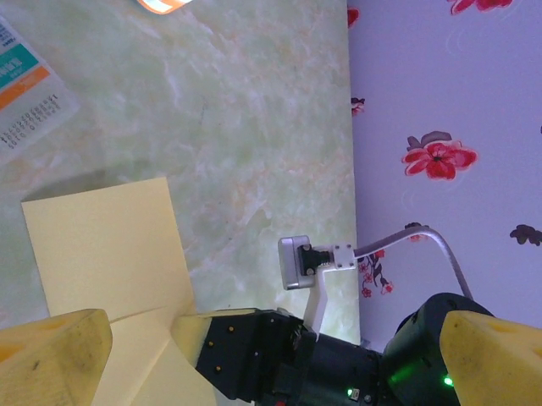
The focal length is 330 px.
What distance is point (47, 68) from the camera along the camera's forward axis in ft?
0.71

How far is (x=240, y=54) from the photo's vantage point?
0.37 metres

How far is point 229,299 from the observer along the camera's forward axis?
0.36 meters

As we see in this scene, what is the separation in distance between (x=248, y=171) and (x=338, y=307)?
316 mm

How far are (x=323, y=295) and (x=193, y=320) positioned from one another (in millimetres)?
98

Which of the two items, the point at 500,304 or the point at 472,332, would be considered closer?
the point at 472,332

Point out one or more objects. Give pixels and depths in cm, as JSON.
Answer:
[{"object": "printed packet", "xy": [21, 93], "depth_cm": 20.6}]

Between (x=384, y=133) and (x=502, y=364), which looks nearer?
(x=502, y=364)

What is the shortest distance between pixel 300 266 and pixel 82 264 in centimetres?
15.8

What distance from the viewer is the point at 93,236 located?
0.791 ft

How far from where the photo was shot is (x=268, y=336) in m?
0.24

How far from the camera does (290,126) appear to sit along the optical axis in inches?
17.84

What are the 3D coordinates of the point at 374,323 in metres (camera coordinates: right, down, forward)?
(0.212, 0.247, 0.676)

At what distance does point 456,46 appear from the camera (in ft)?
1.78

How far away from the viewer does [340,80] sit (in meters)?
0.58

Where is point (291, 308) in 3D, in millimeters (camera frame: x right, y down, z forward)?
(28, 145, 456)

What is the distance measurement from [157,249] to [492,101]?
543mm

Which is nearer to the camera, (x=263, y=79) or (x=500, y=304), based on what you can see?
(x=263, y=79)
